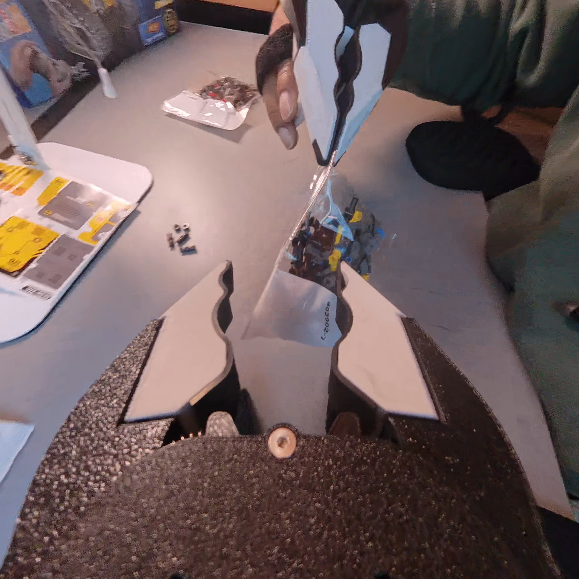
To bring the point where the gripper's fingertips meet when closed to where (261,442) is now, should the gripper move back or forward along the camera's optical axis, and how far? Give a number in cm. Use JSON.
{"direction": "back", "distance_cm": 10.0}

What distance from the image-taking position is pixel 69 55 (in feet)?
1.136

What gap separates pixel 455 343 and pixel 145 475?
26.1 centimetres

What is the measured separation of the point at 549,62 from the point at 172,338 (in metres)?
0.448

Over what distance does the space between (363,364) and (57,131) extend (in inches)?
18.61

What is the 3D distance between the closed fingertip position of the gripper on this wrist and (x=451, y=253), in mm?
225

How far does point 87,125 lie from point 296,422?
45.4 centimetres

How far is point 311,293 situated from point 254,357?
99mm

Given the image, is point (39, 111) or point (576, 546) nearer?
point (576, 546)

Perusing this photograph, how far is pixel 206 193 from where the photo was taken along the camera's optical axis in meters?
0.292

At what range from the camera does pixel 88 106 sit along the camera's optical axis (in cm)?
35.1

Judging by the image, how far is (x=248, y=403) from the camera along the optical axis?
194mm

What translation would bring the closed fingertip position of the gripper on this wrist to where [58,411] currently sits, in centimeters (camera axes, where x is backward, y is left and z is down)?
(-3.0, 17.4, 10.6)

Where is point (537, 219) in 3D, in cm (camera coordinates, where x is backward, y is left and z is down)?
(-23.3, -23.8, -6.7)

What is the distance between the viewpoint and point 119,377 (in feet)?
0.229

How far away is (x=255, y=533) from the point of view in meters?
0.040

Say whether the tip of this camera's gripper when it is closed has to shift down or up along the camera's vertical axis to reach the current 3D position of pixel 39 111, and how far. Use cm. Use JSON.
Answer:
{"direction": "up", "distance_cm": 23.3}

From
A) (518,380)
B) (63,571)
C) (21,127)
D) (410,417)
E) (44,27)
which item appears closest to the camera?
(63,571)

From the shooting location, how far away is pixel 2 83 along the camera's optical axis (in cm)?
20.5

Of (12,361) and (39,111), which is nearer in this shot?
(12,361)

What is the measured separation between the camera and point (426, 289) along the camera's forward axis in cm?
25.4

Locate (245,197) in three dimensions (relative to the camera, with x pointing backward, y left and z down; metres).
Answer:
(-0.294, 0.053, -0.112)

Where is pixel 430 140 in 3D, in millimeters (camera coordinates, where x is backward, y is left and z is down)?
(-338, -196, -208)

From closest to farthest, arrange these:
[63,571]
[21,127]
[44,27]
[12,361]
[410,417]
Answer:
[63,571] < [410,417] < [12,361] < [21,127] < [44,27]

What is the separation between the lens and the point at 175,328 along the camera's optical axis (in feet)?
0.286

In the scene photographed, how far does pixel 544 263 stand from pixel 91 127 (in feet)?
1.793

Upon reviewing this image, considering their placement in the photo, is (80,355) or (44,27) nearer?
(80,355)
